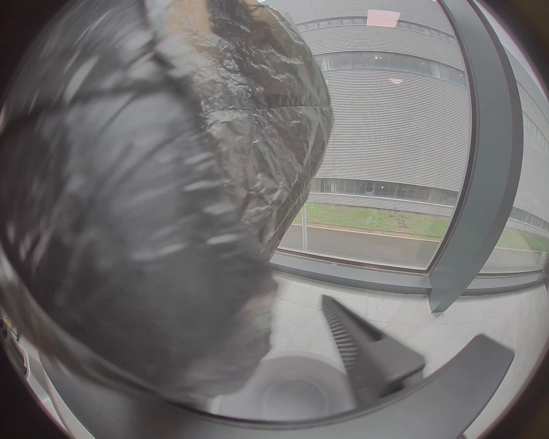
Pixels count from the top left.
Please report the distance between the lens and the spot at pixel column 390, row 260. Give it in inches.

19.0 in

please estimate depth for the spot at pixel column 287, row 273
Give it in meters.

0.609 m

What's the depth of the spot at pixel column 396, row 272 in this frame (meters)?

0.444 m

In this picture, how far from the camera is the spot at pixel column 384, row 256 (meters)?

0.489 m

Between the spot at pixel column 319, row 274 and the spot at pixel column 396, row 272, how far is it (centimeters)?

30.2 cm

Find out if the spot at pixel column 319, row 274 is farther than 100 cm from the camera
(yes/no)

no

